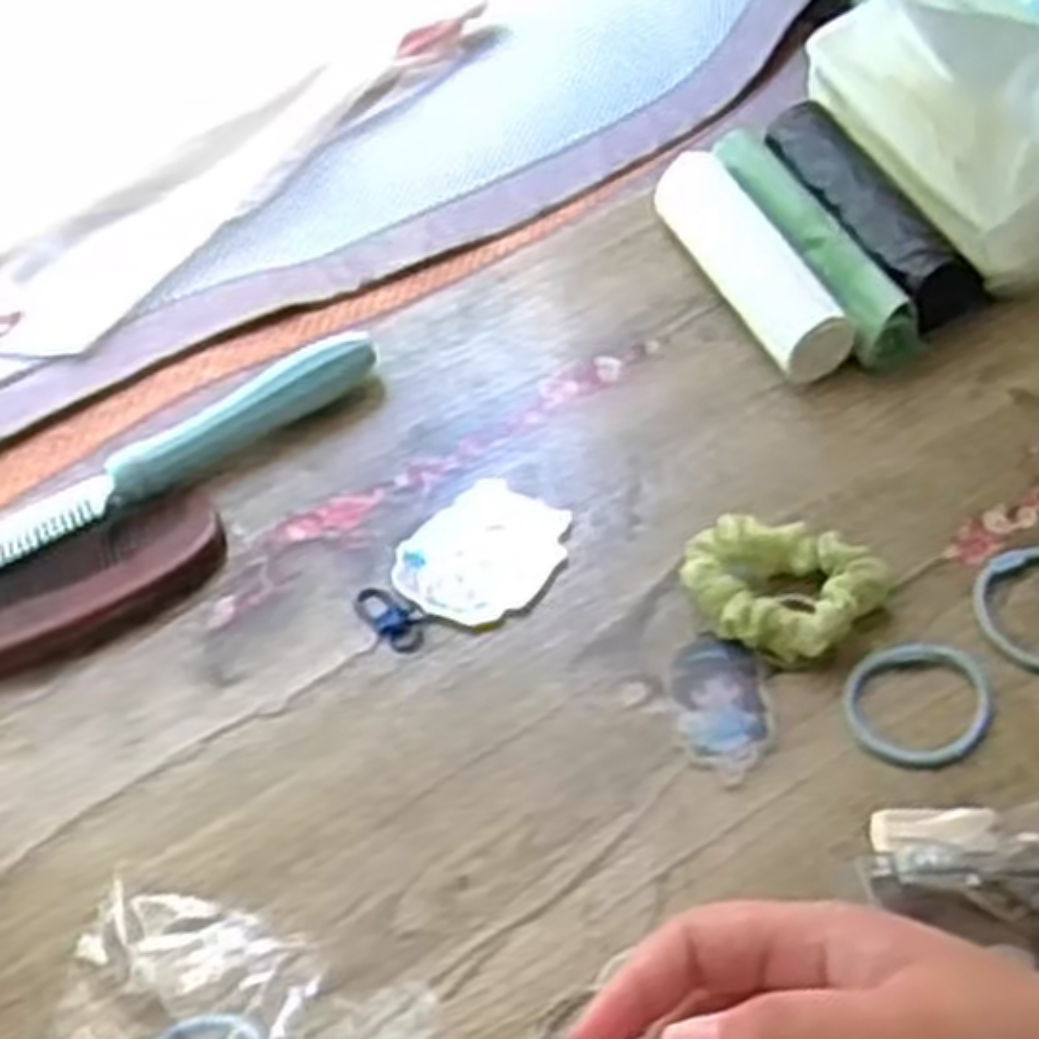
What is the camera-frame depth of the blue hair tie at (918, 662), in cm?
50.2
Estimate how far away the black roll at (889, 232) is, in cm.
64.9
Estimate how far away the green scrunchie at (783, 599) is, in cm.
52.8
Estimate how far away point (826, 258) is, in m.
0.626
